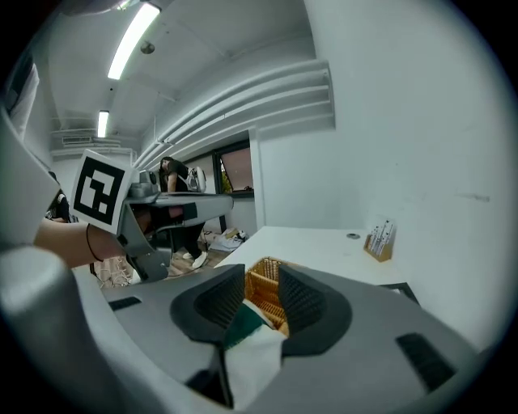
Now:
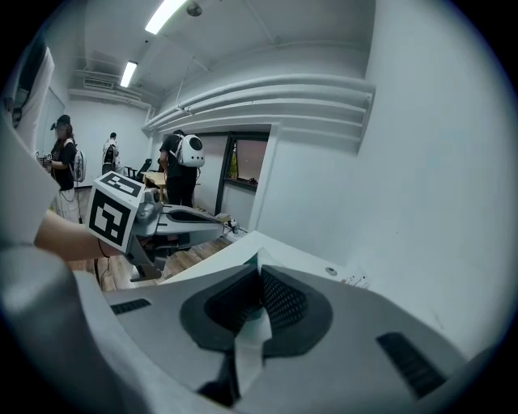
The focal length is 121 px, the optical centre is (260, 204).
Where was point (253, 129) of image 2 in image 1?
[233, 141]
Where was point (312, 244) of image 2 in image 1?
[325, 227]
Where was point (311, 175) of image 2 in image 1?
[300, 162]
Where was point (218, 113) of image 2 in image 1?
[196, 136]
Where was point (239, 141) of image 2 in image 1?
[223, 156]
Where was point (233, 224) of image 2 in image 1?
[242, 235]
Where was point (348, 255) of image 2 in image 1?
[363, 216]
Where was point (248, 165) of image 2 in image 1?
[239, 175]
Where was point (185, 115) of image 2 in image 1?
[166, 147]
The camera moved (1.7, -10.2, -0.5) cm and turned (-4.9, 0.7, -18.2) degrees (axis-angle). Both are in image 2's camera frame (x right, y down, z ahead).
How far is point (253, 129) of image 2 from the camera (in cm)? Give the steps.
Match in image 1: (233, 141)
Lens distortion: too large to triangulate
Estimated depth ≈ 168.2 cm
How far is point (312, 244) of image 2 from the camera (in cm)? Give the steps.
Match in image 1: (325, 227)
Lens distortion: small
Without the rotation = (325, 227) rotated by (4.9, -0.7, 18.2) degrees = (313, 235)
Parallax in y = 235 - 244 = -9 px, too small to triangulate
Estimated depth ≈ 138.1 cm
